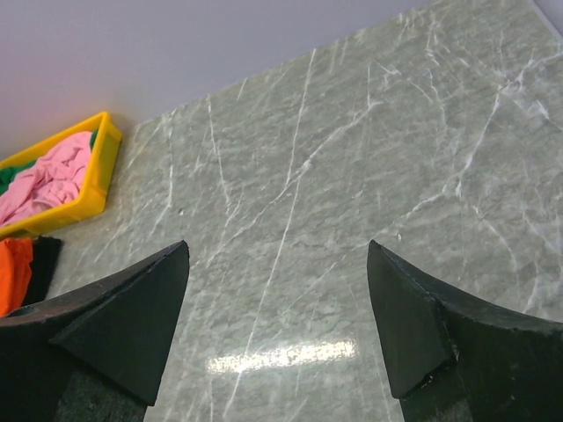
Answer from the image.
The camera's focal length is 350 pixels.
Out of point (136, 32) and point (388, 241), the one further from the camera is point (136, 32).
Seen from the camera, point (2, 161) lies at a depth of 88.6 centimeters.
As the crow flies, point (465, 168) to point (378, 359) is 25.0 centimeters.
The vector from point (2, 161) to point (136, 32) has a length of 57.0 centimeters.
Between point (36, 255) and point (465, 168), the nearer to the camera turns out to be point (465, 168).
